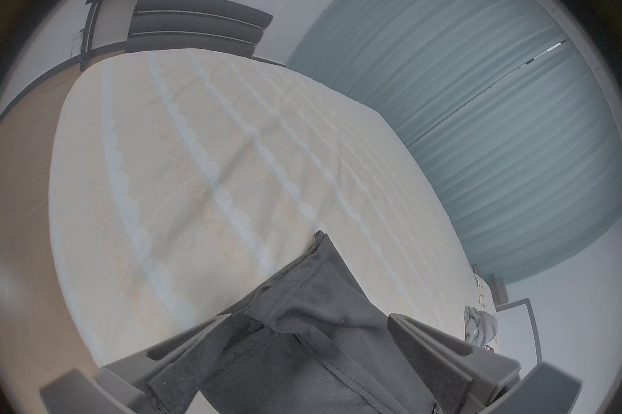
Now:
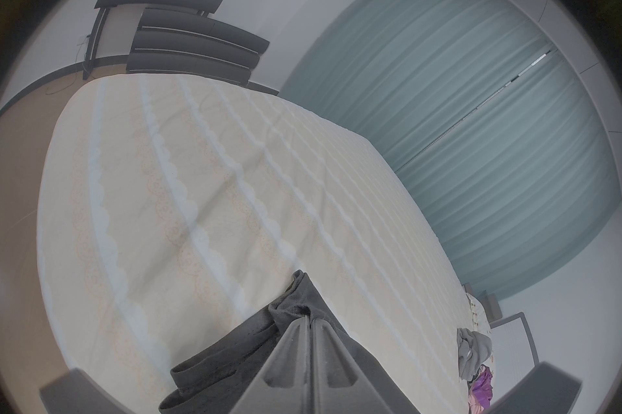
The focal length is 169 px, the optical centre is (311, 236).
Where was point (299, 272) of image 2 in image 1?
[320, 233]
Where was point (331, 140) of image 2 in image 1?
[342, 111]
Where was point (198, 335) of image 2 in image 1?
[224, 292]
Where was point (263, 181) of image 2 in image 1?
[280, 145]
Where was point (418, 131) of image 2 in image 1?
[429, 107]
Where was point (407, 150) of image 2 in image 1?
[418, 126]
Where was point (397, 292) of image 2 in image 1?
[410, 261]
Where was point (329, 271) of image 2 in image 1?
[347, 234]
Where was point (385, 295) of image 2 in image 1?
[399, 263]
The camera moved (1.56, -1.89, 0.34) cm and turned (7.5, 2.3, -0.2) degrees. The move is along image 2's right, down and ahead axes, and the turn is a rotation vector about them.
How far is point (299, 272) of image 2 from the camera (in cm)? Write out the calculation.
In image 1: (320, 233)
Lens distortion: small
Corrected for the turn = (320, 233) rotated by (-7.5, -2.3, 0.2) degrees = (313, 255)
Shift in y = 255 - 272 = -17 px
Pixels from centre = 255 - 236 = 19 px
Depth = (focal length × move down - pixels from centre × move ahead) / shift = (169 × (-1.89) - 19 × 0.34) / (-17) = (-319.41 - 6.46) / (-17) = -325.87 / (-17) = 19.2 cm
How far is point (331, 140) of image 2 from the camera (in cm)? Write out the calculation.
In image 1: (342, 111)
Lens distortion: too large to triangulate
Depth by eye ≈ 51.7 cm
